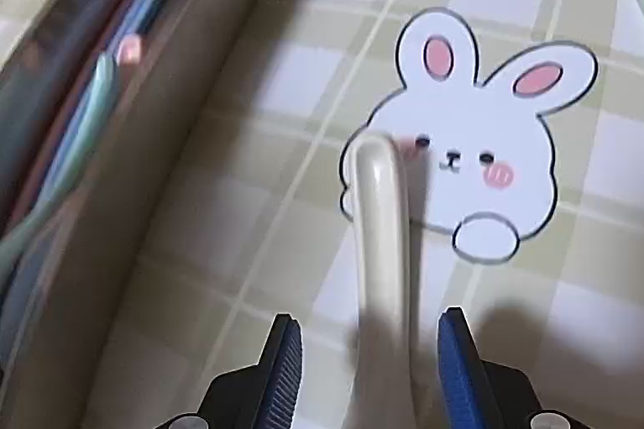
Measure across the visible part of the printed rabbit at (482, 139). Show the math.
Physical span ≈ 6.3 cm
Edges: (377, 106), (554, 162)
Span in the image = √((554 - 377)² + (162 - 106)²) = 186 px
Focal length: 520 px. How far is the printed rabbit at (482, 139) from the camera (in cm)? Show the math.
Distance = focal length × physical span / span in the image = 520 × 6.3 / 186 = 17.6 cm
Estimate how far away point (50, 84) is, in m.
0.20
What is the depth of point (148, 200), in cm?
17.3
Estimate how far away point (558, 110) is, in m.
0.16
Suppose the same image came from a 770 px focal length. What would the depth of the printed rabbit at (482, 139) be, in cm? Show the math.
Distance = focal length × physical span / span in the image = 770 × 6.3 / 186 = 26.1 cm
